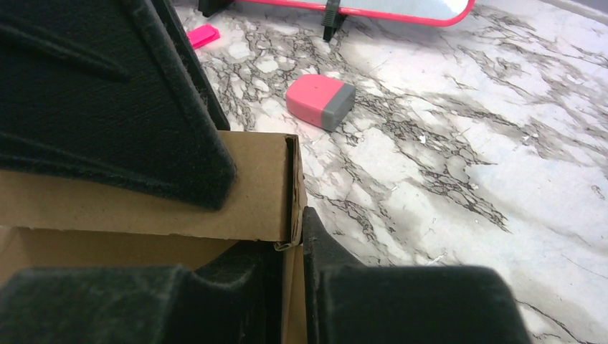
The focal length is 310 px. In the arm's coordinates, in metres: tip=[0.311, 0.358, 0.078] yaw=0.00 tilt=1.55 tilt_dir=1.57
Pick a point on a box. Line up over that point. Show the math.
Box: pixel (77, 222)
Where the gripper would land: (300, 264)
Error right in the image ≈ -0.055 m
Error up in the image ≈ -0.037 m, after correcting for the viewing angle (in raw pixels, the point is above the landing spot)
Image right, in the arm's axes = (cos(yaw), sin(yaw)) = (cos(0.00), sin(0.00)) = (1.000, 0.000)
Image up, in the arm's axes = (-sin(yaw), cos(yaw)) = (0.000, 1.000)
Move = error right × image right + error up × image up = -0.055 × (1.000, 0.000) + (-0.037) × (0.000, 1.000) = (-0.055, -0.037) m
Target = tip + move = (0.311, 0.358) + (-0.055, -0.037) = (0.256, 0.321) m
Length of the move = √((-0.055)² + (-0.037)²) = 0.066 m
Lined up already (within 0.02 m)? 0.066 ≥ 0.02, so no
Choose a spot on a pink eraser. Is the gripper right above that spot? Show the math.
Pink eraser: pixel (320, 96)
Where the gripper would land: (300, 264)
Error right in the image ≈ 0.016 m
Error up in the image ≈ 0.133 m
Image right, in the arm's axes = (cos(yaw), sin(yaw)) = (cos(0.00), sin(0.00)) = (1.000, 0.000)
Image up, in the arm's axes = (-sin(yaw), cos(yaw)) = (0.000, 1.000)
Move = error right × image right + error up × image up = 0.016 × (1.000, 0.000) + 0.133 × (0.000, 1.000) = (0.016, 0.133) m
Target = tip + move = (0.311, 0.358) + (0.016, 0.133) = (0.327, 0.491) m
Length of the move = √(0.016² + 0.133²) = 0.134 m
Lined up (within 0.02 m)? 0.134 ≥ 0.02, so no
